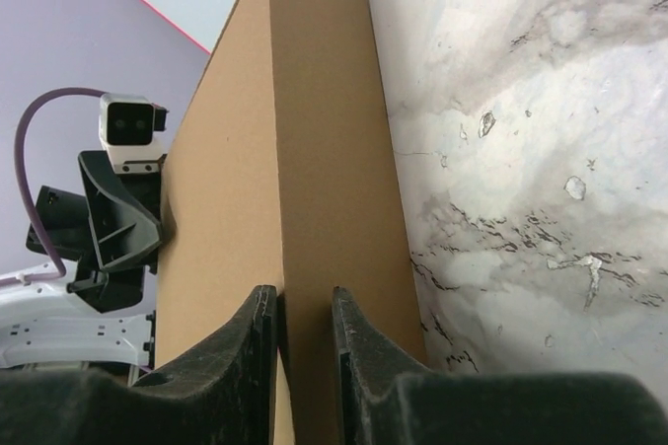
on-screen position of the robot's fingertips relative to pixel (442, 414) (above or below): Above.
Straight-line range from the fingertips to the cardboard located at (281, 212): 0.030 m.
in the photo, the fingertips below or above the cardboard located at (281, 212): Below.
